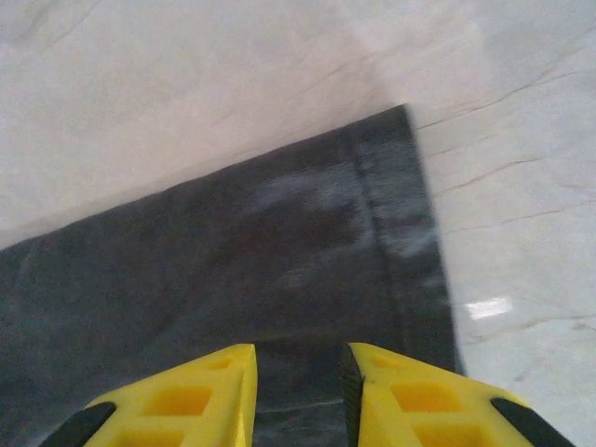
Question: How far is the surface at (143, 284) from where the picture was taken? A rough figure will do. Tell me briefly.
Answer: Around 175 millimetres.

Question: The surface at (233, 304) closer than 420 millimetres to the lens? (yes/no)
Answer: Yes

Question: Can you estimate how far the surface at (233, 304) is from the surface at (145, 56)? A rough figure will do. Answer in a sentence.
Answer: I'd say 115 millimetres.

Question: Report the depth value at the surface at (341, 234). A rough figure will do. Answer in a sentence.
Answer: It's roughly 154 millimetres from the lens.

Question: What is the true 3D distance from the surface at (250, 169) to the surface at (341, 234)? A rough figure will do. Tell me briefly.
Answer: About 47 millimetres apart.

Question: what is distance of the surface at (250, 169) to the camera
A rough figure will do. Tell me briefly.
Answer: 156 millimetres.

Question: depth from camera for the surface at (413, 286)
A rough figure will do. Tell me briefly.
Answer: Estimated at 152 millimetres.

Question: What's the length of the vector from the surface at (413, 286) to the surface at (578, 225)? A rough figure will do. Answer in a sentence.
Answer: That's roughly 65 millimetres.

